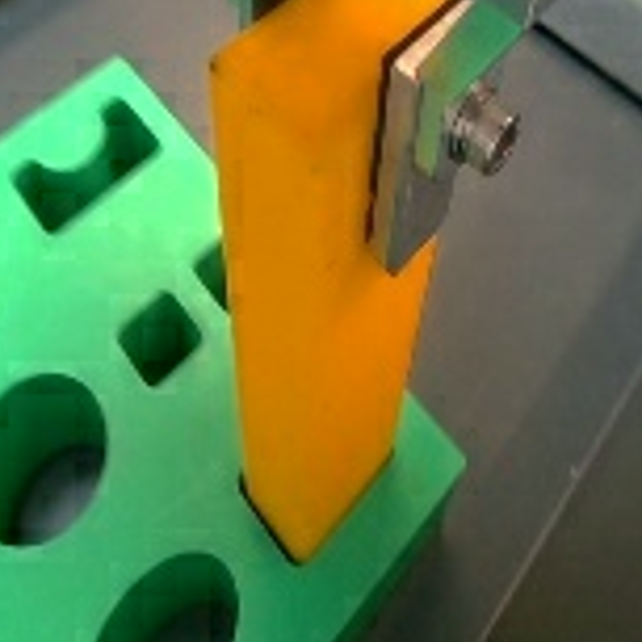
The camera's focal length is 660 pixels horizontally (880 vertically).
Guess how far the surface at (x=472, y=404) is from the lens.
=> ~317 millimetres
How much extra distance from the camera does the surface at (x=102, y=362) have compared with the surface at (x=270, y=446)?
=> ~62 millimetres
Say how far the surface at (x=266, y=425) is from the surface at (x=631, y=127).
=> ~311 millimetres
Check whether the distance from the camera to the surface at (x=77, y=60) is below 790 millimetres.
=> yes
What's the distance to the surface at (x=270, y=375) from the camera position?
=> ~175 millimetres
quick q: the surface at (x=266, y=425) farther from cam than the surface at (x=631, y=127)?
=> no
